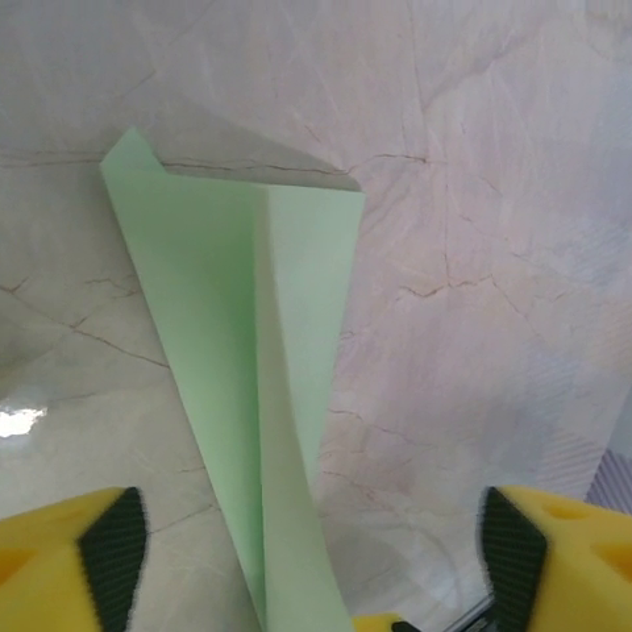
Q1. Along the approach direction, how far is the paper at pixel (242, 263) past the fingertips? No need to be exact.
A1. Approximately 6 centimeters

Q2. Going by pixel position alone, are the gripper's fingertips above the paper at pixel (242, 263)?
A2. No

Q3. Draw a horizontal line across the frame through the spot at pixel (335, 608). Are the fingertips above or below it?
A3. Above

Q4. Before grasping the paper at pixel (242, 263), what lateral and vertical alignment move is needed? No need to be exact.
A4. 2 centimeters to the left; 3 centimeters up

